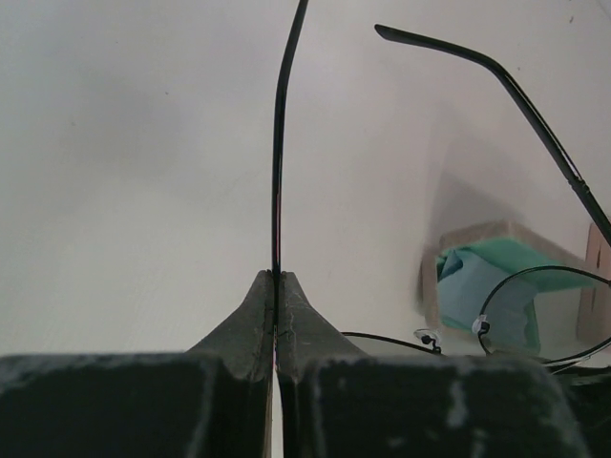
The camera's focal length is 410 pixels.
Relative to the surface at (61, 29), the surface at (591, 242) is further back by 31.9 centimetres.
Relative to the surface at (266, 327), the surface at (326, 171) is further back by 23.4 centimetres.
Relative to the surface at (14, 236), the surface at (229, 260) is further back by 6.8 centimetres.
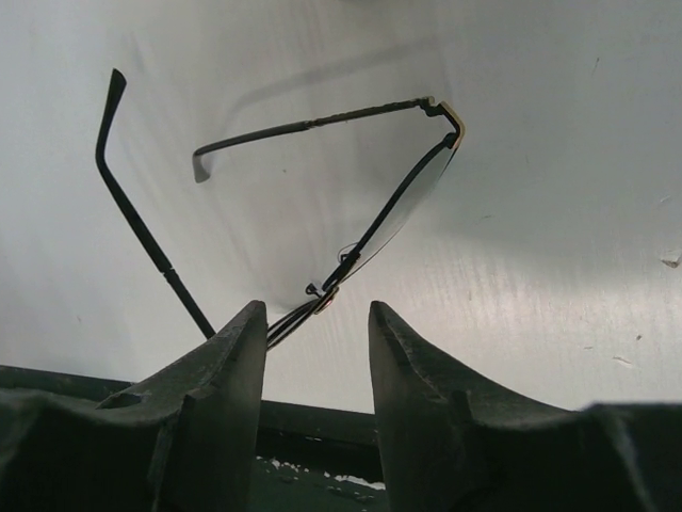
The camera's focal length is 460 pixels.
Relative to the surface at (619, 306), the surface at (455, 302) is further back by 2.8 centimetres.
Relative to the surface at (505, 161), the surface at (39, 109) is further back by 11.5 centimetres.
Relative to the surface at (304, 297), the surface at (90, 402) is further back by 14.9 centimetres.
